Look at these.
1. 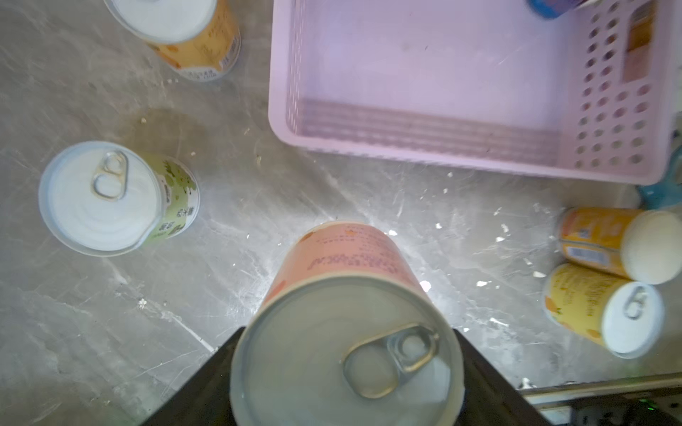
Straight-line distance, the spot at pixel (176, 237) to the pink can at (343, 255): 22 centimeters.
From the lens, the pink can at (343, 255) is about 8 centimeters away.
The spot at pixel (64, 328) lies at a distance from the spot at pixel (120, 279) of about 6 centimeters.
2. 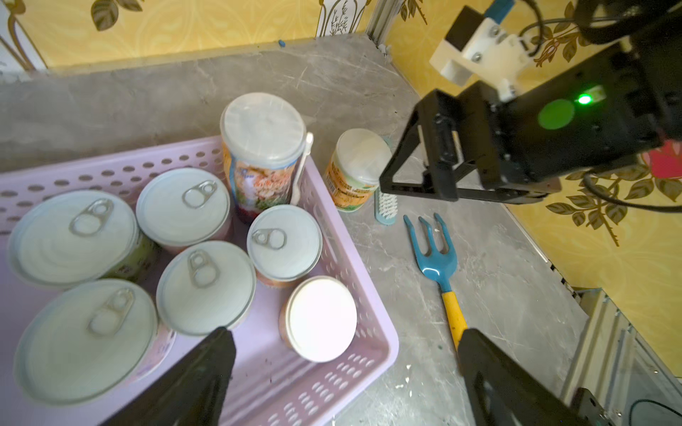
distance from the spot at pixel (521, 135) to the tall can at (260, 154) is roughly 18 centimeters
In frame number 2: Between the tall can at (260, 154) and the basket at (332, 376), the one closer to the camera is the tall can.
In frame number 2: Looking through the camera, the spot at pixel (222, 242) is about 22 centimeters away.
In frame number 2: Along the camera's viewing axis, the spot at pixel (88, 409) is 20 centimeters out.
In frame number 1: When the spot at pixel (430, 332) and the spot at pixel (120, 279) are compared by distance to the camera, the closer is the spot at pixel (430, 332).
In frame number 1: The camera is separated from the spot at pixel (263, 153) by 24 centimeters.
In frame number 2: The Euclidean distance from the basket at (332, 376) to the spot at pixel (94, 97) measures 42 centimeters.
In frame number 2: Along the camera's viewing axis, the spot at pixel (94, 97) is 30 centimeters out.
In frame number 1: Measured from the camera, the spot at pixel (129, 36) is 22 centimeters away.
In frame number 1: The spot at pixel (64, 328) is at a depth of 22 centimeters.
